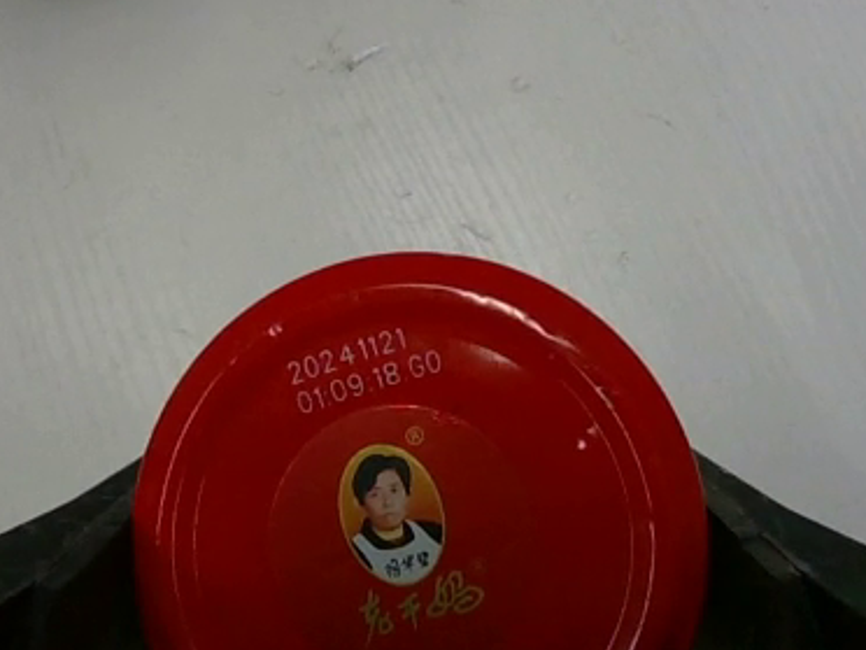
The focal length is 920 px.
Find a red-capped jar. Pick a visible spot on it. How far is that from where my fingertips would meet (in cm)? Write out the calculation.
Where the fingertips would meet: at (425, 451), depth ~ 14.9 cm
Red-capped jar: at (420, 518), depth ~ 10.1 cm
Forward = object depth - fingertip depth = 10.1 - 14.9 = -4.8 cm
Right of the fingertips ~ -0.1 cm
Down from the fingertips ~ 0.1 cm
Straight-line distance = sqrt(forward**2 + right**2 + down**2) = sqrt((-4.8)**2 + (-0.1)**2 + 0.1**2) = 4.8 cm
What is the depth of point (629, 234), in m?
0.239
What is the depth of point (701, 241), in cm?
23.7
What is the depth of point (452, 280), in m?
0.105
